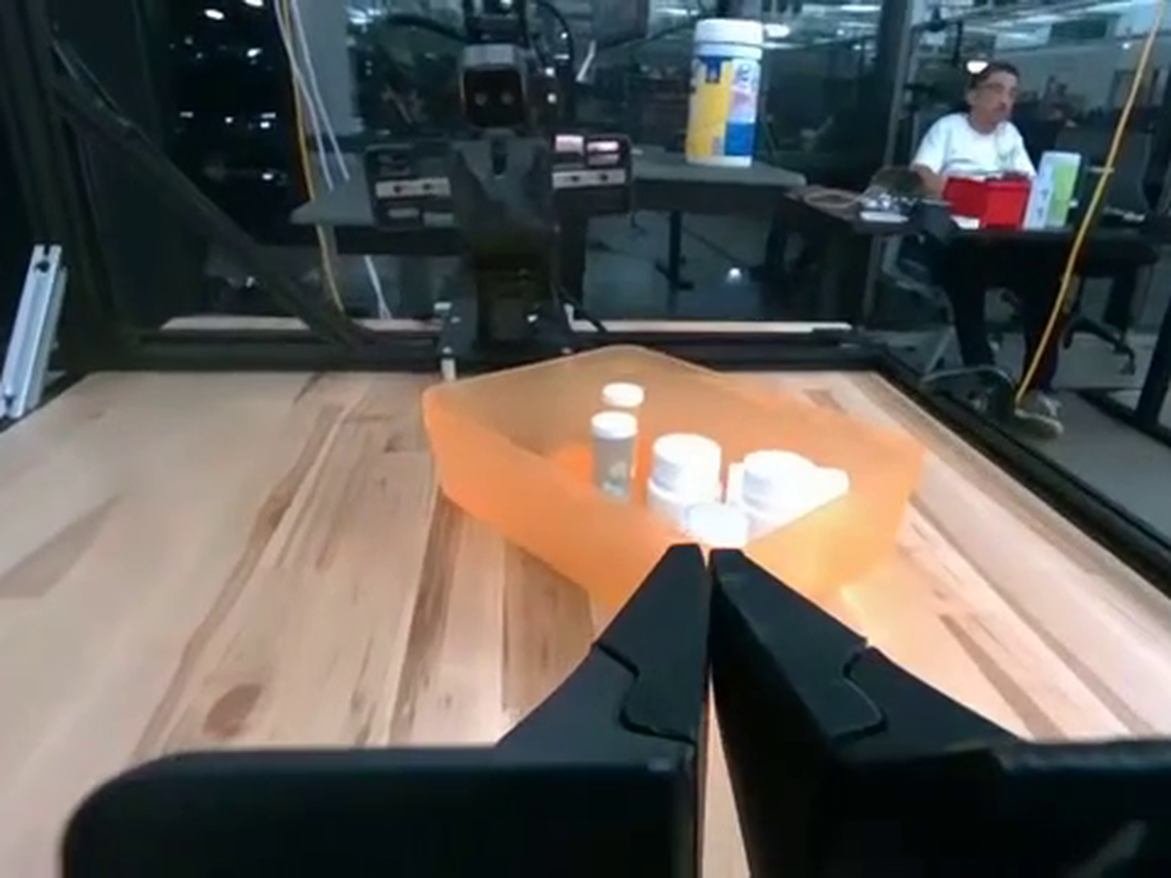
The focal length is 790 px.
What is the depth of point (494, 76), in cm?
53.0
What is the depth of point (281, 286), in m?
0.722
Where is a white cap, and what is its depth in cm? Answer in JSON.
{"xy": [716, 523], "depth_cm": 37.7}
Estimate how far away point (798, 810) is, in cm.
6.6
